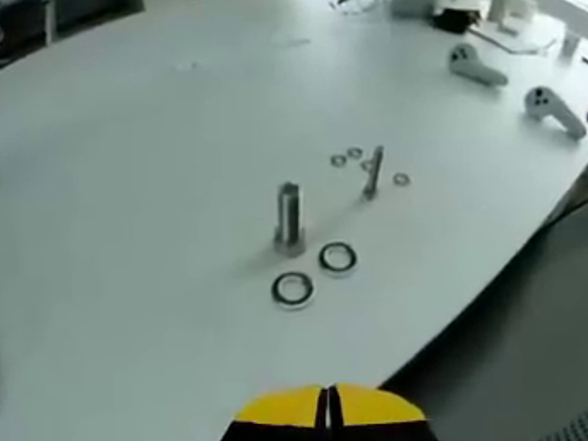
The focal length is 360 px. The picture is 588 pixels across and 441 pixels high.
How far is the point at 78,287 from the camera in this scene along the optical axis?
302 mm

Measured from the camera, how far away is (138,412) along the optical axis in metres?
0.23

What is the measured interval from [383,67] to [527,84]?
0.34 metres

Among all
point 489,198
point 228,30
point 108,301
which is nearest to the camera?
point 108,301

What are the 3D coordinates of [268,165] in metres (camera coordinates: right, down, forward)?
(-0.030, -0.064, 0.418)

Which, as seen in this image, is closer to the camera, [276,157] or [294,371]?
[294,371]

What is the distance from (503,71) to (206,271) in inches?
29.96

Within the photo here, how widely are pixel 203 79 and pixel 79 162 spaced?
25.6 centimetres

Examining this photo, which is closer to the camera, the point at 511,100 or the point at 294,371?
the point at 294,371

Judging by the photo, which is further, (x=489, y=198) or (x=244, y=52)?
(x=244, y=52)

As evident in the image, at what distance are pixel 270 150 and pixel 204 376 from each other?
27.7cm

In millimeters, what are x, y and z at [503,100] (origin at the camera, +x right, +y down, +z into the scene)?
(384, -225, 566)

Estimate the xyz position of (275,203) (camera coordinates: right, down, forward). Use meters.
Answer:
(-0.020, -0.018, 0.376)

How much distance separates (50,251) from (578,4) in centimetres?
272.5

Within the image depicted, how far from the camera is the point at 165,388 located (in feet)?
0.80

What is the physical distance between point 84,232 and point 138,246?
0.07 metres

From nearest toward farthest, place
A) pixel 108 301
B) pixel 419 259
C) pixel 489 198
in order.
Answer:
pixel 108 301 → pixel 419 259 → pixel 489 198

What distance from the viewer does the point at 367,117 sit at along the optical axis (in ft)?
1.62

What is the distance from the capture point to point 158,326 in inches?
11.04

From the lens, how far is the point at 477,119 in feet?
1.67

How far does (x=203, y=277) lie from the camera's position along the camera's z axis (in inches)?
12.40

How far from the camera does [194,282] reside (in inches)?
12.24

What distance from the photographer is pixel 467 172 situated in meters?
0.42
